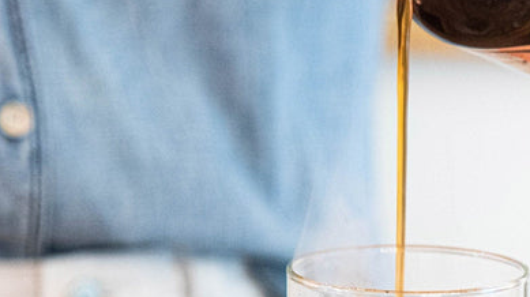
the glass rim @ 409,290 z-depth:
29.0 inches
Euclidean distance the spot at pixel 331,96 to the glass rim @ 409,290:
16.3 inches
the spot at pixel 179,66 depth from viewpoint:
41.6 inches
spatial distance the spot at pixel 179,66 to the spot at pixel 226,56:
1.0 inches
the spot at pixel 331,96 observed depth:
44.6 inches
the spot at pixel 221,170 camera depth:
41.5 inches
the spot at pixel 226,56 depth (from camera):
42.1 inches
